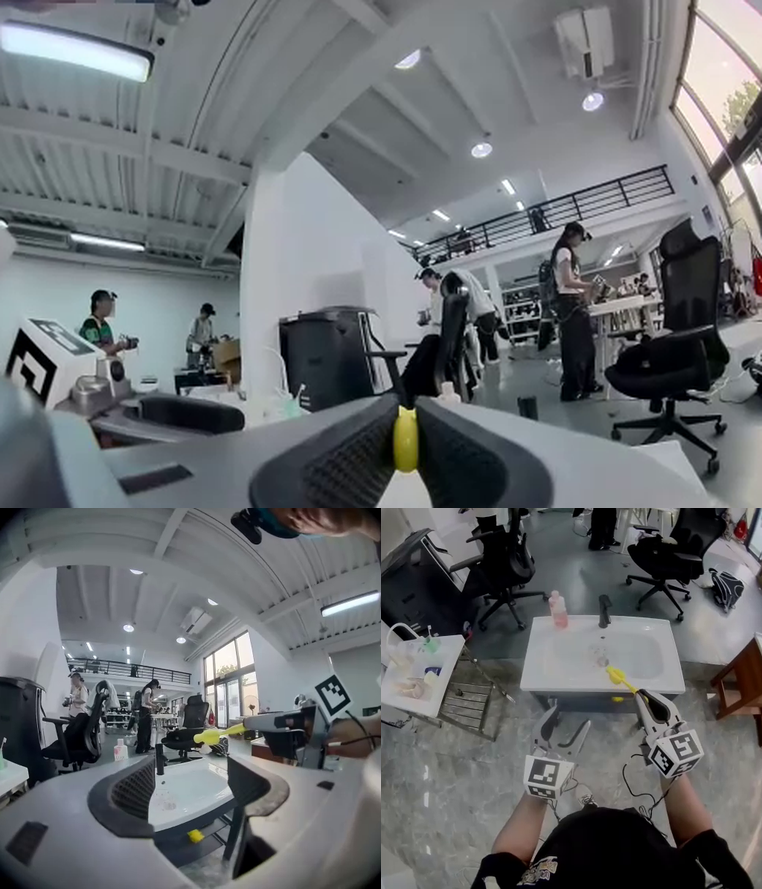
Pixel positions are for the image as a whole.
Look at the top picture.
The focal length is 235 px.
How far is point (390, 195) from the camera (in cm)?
737.8
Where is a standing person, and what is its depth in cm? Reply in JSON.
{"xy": [577, 307], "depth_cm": 185.1}
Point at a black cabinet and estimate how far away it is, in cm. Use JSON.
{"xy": [323, 352], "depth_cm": 148.9}
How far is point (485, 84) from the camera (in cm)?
431.4
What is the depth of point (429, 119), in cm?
527.7
